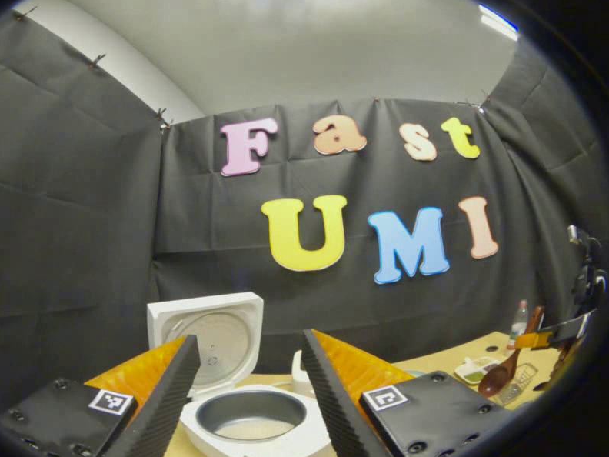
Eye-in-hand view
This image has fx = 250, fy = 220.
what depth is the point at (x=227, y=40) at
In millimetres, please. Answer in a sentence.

Measured from the camera, the point at (x=227, y=40) is 1662 millimetres away.

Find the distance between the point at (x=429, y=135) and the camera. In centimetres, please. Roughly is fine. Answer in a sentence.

Seen from the camera, the point at (x=429, y=135) lies at a depth of 112 centimetres.

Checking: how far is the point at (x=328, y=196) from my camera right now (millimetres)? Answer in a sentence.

In this image, the depth of the point at (x=328, y=196) is roughly 1024 millimetres.

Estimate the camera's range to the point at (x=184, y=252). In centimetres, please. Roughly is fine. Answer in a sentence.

From where the picture was taken, the point at (x=184, y=252) is about 95 centimetres away.

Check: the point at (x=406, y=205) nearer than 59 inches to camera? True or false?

True.

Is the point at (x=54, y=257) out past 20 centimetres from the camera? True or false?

True.

